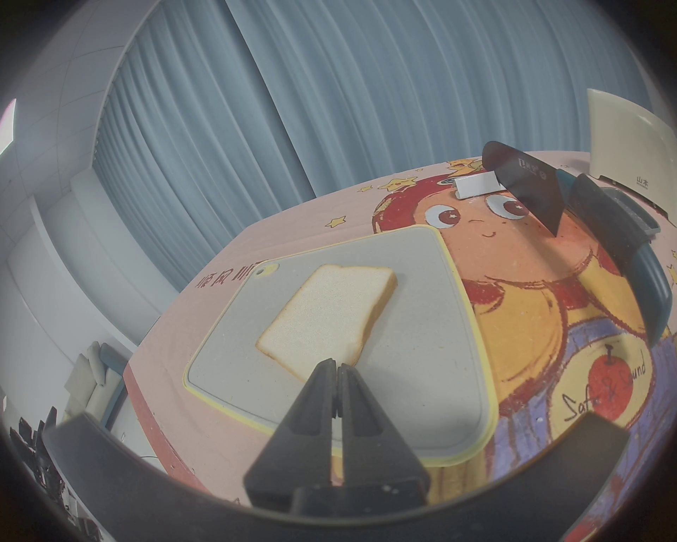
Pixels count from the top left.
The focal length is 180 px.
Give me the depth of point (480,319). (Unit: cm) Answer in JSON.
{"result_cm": 9.2}
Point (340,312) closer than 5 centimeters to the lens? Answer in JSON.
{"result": false}
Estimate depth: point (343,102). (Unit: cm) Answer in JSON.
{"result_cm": 67.5}
